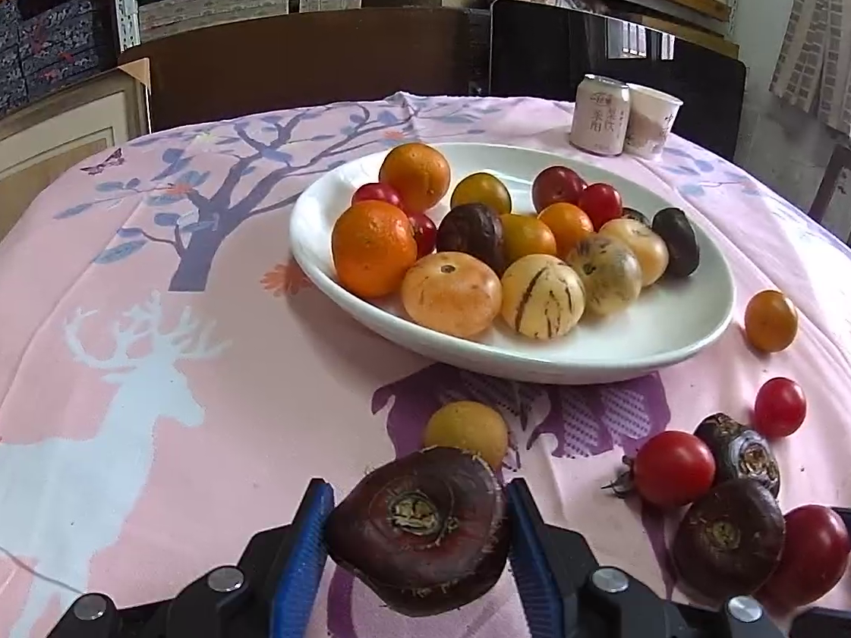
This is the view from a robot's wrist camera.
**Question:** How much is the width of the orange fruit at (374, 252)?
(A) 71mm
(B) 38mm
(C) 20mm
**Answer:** B

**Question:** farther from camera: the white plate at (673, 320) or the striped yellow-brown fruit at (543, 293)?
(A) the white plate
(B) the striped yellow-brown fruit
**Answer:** A

